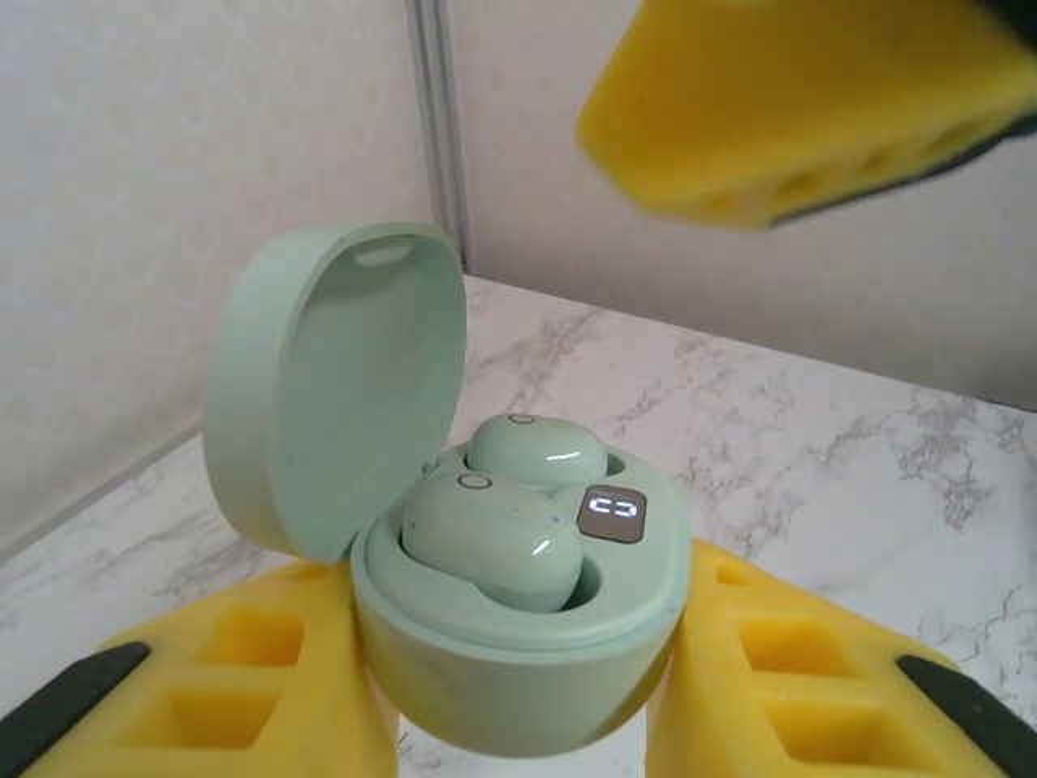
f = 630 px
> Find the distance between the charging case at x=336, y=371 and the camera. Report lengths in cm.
~8.2 cm.
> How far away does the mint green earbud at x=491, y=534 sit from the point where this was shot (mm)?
~67 mm.
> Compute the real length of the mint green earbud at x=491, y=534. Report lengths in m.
~0.021 m.
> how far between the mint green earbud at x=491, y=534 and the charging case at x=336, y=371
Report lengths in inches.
~1.2 in.
